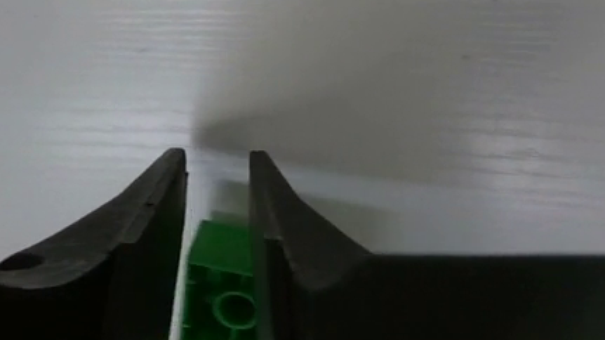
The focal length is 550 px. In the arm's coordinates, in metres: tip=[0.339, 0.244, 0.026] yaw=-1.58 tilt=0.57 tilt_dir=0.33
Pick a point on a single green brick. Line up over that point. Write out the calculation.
Single green brick: pixel (222, 299)
Where the gripper would land: (223, 148)
Offset right in the picture: about 0.003 m
Offset up in the picture: about -0.038 m
Picture right, in the arm's axes = (cos(yaw), sin(yaw)) = (cos(-1.58), sin(-1.58)) = (-0.009, -1.000)
Picture up, in the arm's axes = (-sin(yaw), cos(yaw)) = (1.000, -0.009)
Move = offset right * picture right + offset up * picture up = 0.003 * (-0.009, -1.000) + (-0.038) * (1.000, -0.009) = (-0.038, -0.003) m
Target = tip + move = (0.339, 0.244) + (-0.038, -0.003) = (0.301, 0.241) m
Distance to move = sqrt((-0.038)^2 + (-0.003)^2) = 0.038 m
Lined up before moving (within 0.02 m)? 0.038 >= 0.02, so no
